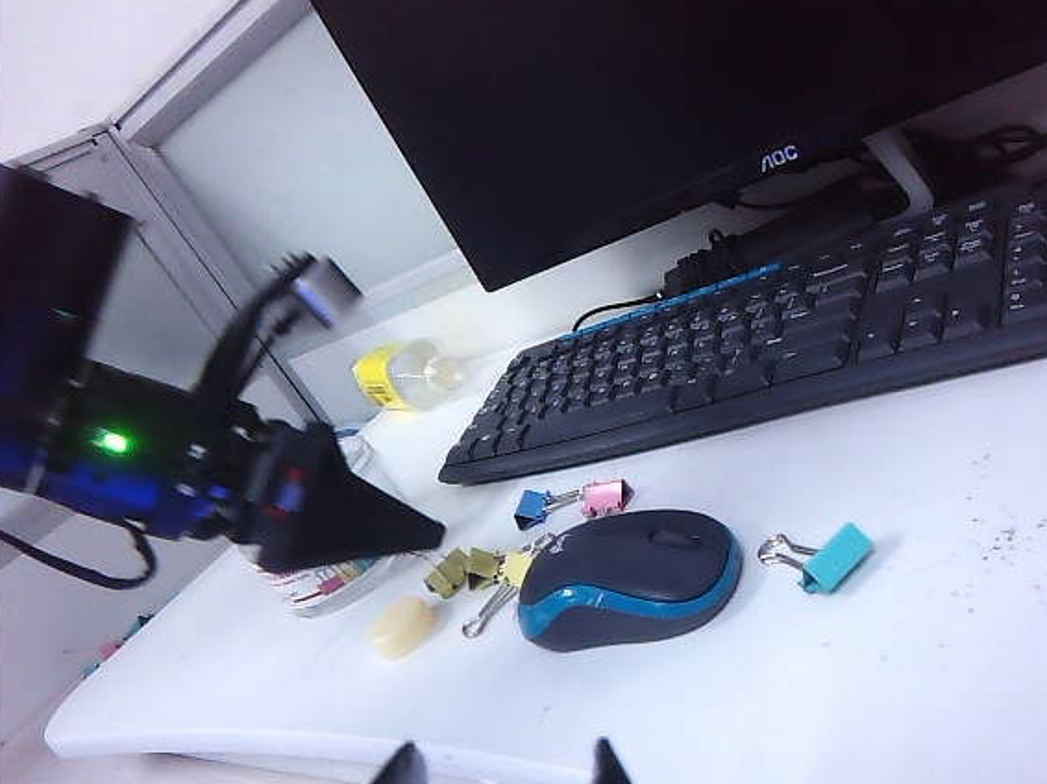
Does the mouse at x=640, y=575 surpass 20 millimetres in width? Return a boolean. True
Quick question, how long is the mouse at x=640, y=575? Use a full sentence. The actual length of the mouse at x=640, y=575 is close to 92 millimetres.
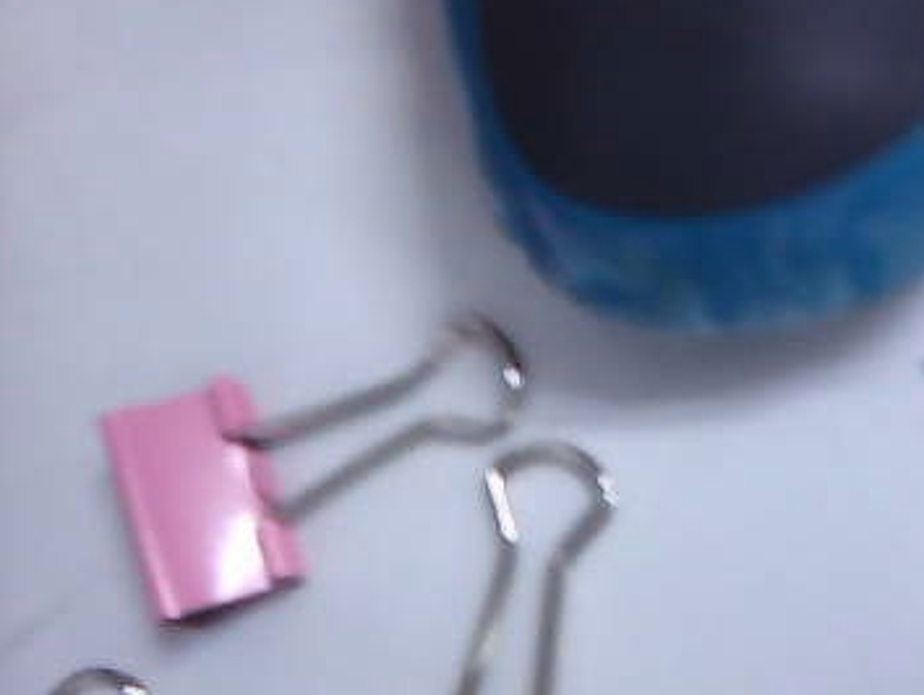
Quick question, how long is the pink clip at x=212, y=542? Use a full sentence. The actual length of the pink clip at x=212, y=542 is close to 25 millimetres.
